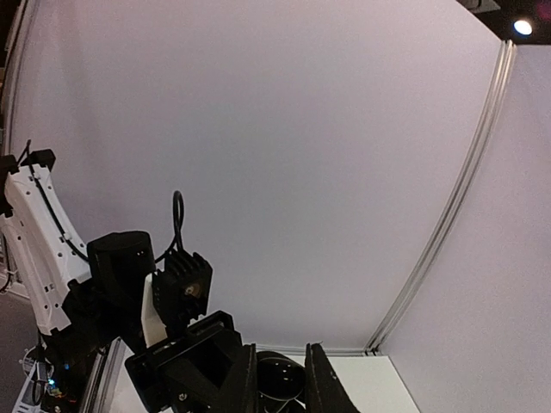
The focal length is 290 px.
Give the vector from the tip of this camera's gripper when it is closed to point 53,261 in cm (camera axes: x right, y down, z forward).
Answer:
(-26.0, 1.2, 17.6)

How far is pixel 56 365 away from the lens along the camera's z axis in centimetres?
32.6

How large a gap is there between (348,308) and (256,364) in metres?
0.72

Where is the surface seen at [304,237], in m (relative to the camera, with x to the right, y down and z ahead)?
(0.058, 0.067, 0.623)

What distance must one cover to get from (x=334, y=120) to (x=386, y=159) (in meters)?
0.15

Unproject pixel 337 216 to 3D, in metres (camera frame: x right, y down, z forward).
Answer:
(0.130, 0.023, 0.618)

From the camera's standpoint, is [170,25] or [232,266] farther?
[232,266]

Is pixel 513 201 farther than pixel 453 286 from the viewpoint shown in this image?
No

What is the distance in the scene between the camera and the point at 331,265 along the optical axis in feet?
2.19

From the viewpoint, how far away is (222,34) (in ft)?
1.43

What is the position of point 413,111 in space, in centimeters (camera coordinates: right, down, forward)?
(29.0, -19.9, 55.6)

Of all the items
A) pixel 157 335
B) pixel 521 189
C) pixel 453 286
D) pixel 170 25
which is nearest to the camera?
pixel 157 335

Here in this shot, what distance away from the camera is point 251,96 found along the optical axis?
1.607 feet

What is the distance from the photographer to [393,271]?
2.349ft

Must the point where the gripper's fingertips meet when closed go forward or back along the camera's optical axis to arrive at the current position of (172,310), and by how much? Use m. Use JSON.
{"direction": "forward", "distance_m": 0.083}

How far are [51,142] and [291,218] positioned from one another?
0.51m

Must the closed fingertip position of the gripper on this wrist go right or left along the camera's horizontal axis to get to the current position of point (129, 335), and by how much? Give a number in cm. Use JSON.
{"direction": "left", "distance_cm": 14.3}

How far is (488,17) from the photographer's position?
1.50m

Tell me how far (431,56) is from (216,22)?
44.1 centimetres

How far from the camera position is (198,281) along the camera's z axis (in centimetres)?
18.2

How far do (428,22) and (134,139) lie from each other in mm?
635

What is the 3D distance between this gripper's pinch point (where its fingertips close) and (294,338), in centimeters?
72.0

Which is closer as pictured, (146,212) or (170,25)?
(170,25)

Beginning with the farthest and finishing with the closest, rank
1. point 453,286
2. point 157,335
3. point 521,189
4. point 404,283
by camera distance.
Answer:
point 404,283 > point 453,286 > point 521,189 > point 157,335

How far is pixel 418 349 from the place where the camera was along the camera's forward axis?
0.64 meters

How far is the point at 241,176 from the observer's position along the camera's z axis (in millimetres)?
545

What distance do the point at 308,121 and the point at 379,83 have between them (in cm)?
16.6
